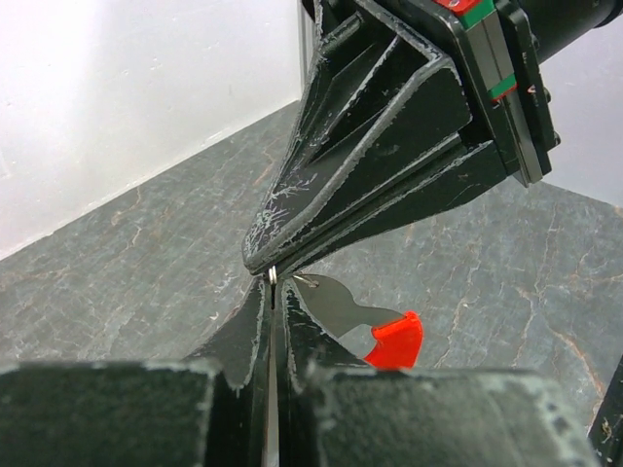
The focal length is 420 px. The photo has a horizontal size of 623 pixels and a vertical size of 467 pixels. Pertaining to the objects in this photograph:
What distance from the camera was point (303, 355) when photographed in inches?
3.16

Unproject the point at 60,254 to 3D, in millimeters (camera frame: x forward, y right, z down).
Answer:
(597, -373, 31)

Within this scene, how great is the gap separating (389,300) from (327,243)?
40.4 cm

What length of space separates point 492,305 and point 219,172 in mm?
482

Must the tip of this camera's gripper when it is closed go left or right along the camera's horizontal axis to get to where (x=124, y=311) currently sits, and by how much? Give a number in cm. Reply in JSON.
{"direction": "left", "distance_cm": 22.5}

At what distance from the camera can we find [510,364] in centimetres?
45.4

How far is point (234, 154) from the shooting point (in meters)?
0.79

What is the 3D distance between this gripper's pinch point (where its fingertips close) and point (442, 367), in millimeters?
376

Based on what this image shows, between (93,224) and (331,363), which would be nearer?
(331,363)

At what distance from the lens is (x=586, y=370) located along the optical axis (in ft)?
1.47

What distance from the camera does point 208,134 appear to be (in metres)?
0.81

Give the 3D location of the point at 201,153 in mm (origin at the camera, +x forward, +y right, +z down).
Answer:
(792, -211, -154)

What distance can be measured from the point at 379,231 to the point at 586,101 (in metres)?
0.66

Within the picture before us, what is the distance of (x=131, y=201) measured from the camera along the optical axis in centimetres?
68.6

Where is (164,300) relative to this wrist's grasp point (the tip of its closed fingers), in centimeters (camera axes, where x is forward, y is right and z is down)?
(38.0, -17.6, 6.7)

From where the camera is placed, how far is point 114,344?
480mm

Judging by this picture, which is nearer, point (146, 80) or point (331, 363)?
point (331, 363)

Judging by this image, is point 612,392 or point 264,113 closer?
point 612,392

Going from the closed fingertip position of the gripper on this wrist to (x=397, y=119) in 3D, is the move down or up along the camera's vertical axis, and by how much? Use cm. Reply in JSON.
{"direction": "up", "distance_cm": 4.8}

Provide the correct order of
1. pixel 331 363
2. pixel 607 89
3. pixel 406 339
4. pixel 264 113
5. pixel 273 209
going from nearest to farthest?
1. pixel 331 363
2. pixel 273 209
3. pixel 406 339
4. pixel 607 89
5. pixel 264 113

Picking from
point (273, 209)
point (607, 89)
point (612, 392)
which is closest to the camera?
point (273, 209)

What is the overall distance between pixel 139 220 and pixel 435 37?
625 mm

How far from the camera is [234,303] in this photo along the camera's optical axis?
52.3 cm

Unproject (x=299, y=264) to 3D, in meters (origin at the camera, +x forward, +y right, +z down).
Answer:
(0.136, -0.004, 0.010)

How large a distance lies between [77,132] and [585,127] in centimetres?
76.8

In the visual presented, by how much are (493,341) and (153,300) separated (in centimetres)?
40.8

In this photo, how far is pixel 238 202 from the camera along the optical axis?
0.67 metres
